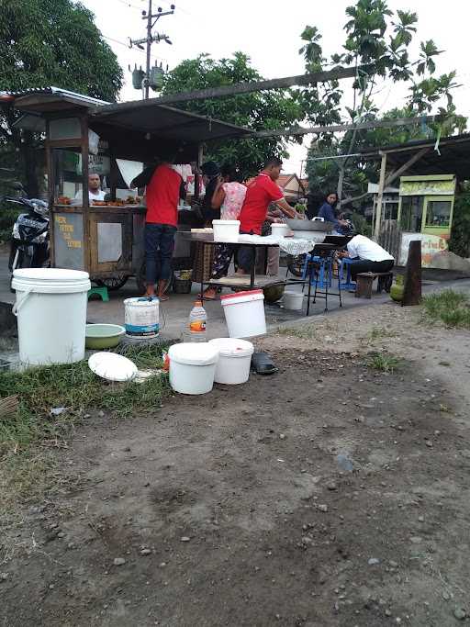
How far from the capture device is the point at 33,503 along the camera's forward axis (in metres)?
2.41

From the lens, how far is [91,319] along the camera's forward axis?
6.04 m

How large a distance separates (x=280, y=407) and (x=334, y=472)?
977mm

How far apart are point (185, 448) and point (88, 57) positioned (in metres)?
20.1

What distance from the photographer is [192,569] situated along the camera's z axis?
2.01 meters

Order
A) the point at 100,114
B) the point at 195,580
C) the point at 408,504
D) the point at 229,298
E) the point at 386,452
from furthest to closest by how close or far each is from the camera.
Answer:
1. the point at 100,114
2. the point at 229,298
3. the point at 386,452
4. the point at 408,504
5. the point at 195,580

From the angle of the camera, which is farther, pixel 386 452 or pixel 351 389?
pixel 351 389

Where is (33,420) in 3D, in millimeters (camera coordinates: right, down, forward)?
(-1266, 675, 3201)

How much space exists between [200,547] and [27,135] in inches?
784

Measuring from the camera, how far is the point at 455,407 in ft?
12.8

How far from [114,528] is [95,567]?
25 centimetres

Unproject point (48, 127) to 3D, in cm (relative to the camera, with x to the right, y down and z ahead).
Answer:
(-263, -263, 719)

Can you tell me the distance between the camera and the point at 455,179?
1369 centimetres

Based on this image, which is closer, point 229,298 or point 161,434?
point 161,434

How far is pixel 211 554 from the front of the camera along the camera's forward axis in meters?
2.11

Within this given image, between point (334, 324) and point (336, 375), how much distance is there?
190 cm

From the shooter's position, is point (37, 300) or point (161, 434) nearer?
point (161, 434)

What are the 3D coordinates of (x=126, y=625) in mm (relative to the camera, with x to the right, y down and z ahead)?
(-372, 1066, 1741)

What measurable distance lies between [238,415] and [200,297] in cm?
304

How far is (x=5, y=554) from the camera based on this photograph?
205cm

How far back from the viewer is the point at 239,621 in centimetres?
177

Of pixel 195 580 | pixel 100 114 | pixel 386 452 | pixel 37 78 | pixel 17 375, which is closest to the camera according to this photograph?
pixel 195 580

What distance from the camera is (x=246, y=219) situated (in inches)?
274
